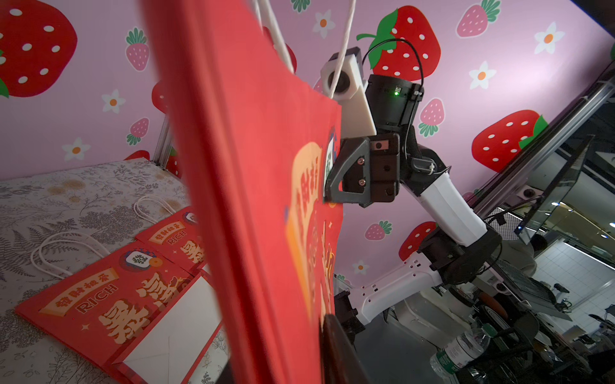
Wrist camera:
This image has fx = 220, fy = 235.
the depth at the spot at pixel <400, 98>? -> 10.7 inches
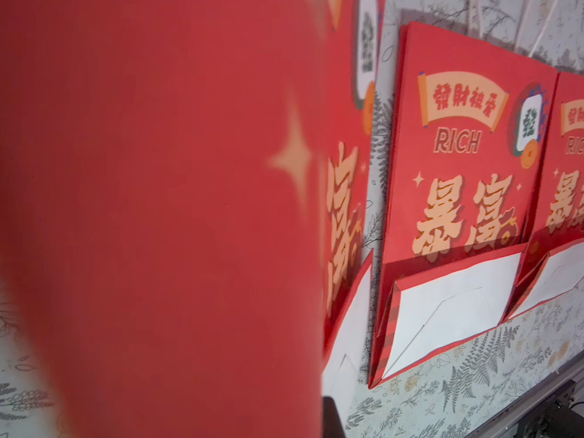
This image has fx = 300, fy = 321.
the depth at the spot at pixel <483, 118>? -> 9.0 inches
